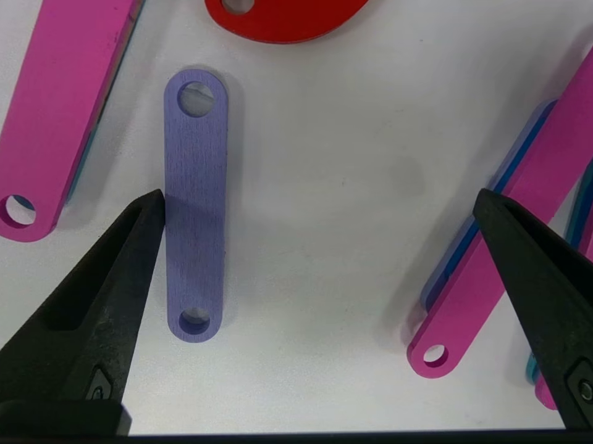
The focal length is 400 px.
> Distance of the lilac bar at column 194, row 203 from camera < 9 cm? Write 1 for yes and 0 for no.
0
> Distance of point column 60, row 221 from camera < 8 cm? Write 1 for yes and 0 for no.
0
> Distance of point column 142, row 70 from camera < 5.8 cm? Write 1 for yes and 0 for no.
0
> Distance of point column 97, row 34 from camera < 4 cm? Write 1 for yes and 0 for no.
0
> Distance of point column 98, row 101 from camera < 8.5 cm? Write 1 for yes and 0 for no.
0
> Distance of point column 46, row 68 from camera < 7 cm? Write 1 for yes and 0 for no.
0
